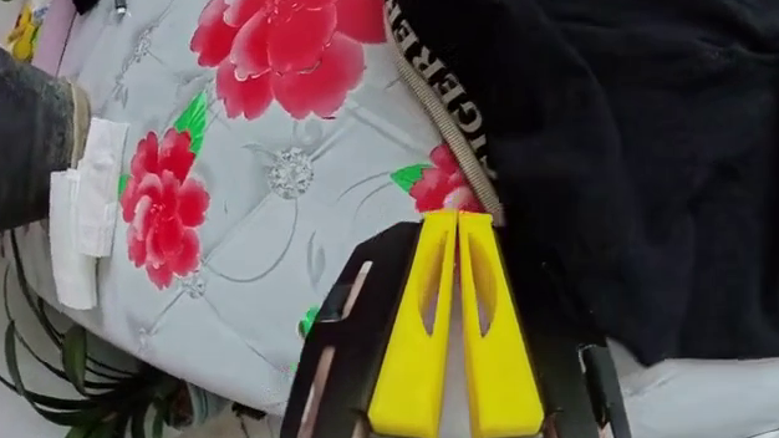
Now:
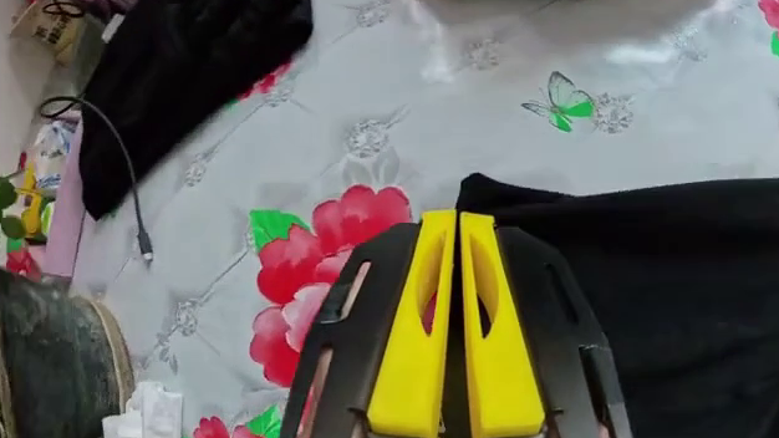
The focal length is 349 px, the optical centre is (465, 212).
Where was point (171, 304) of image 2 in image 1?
[132, 40]
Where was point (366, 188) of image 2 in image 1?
out of view
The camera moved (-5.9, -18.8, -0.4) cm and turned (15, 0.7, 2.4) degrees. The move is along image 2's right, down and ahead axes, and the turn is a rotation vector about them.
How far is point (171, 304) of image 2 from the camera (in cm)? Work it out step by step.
Match in image 1: (132, 40)
Lens distortion: too large to triangulate
Depth by eye ≈ 27.0 cm
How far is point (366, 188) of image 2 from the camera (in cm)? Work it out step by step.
Match in image 1: out of view, so can't triangulate
Depth by eye ≈ 26.5 cm
